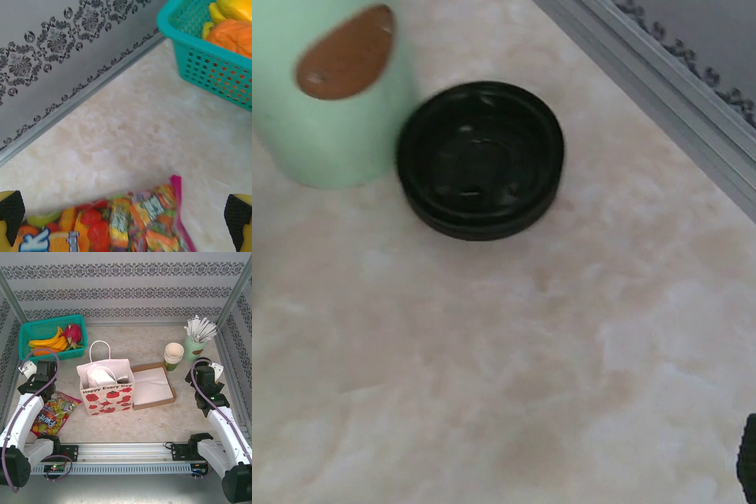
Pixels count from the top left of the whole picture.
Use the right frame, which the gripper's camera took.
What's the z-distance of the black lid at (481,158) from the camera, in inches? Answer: 11.7 inches
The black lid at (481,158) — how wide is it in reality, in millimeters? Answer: 88 millimeters
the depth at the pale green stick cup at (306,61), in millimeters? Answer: 239 millimeters
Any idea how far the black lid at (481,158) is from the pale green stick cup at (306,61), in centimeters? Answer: 10.3 centimeters
